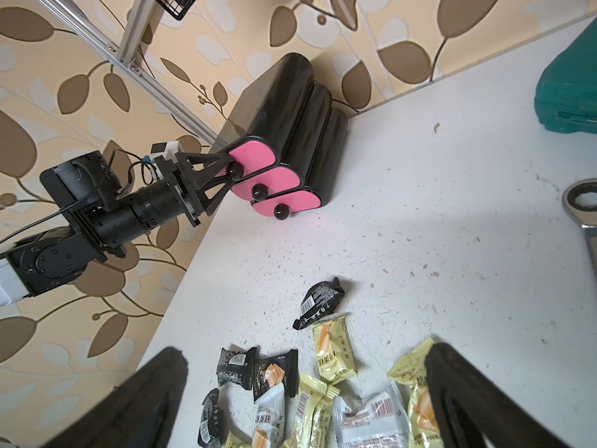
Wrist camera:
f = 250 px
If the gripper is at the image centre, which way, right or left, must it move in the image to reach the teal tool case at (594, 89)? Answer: right
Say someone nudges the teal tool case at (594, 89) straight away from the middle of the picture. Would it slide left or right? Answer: right
